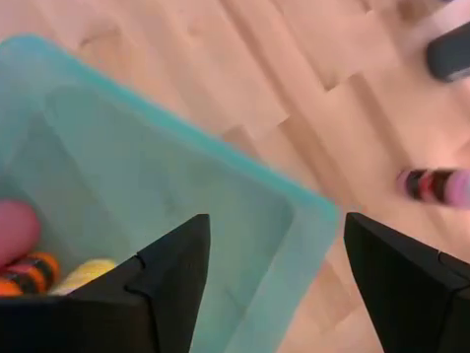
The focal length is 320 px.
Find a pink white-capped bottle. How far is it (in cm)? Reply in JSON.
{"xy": [463, 188], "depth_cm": 24.9}
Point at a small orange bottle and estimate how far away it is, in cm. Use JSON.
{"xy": [30, 276], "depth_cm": 21.6}
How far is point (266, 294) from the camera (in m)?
0.30
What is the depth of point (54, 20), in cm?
25.6
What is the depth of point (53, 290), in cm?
24.3
